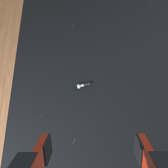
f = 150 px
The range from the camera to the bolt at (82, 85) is 41.0 centimetres.
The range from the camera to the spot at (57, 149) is 37.1 centimetres.
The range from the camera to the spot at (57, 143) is 37.6 centimetres.
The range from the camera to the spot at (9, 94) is 143.9 centimetres.
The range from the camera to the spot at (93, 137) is 37.1 centimetres.
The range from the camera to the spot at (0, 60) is 157.5 centimetres.
